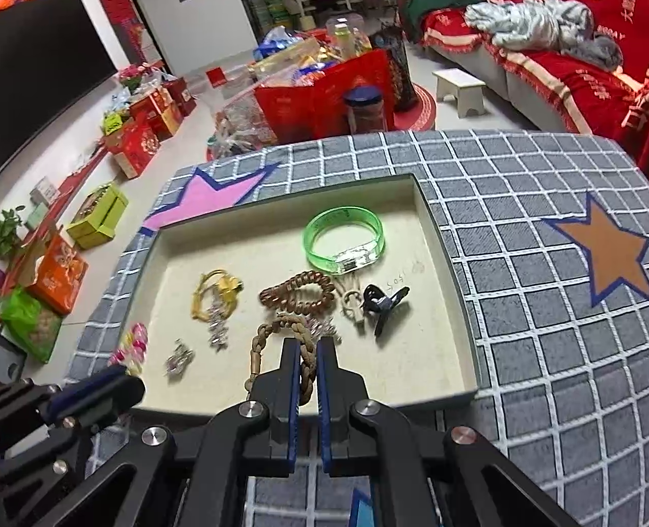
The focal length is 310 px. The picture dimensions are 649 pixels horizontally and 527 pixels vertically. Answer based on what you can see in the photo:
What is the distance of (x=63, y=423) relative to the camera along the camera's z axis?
0.09m

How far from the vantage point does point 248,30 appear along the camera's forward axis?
11.443ft

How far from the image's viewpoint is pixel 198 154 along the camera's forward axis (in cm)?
179.6

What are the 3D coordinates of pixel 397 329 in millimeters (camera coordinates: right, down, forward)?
(55, 49, 227)

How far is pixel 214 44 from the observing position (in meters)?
3.48

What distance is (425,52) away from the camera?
2.27m

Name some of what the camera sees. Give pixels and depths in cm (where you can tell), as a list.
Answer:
- black hair clip [382,306]: 22.2 cm
- small silvery charm [179,357]: 24.4 cm
- brown bead bracelet [298,291]
- braided cord bracelet [283,333]

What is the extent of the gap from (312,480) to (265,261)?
7.85 inches

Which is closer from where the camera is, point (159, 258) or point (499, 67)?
point (159, 258)

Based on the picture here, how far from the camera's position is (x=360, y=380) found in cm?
9.4

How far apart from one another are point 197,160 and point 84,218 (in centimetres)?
77.3

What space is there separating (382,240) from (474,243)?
0.09 m

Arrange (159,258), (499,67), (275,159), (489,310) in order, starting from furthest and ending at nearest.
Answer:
(499,67), (275,159), (159,258), (489,310)

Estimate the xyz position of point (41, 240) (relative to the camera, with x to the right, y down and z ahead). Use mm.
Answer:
(-1473, -134, 1138)

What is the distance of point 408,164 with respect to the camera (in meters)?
0.36

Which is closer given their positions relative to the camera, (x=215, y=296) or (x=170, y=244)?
(x=215, y=296)

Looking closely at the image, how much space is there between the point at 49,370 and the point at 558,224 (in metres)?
1.71

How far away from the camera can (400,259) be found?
0.27m
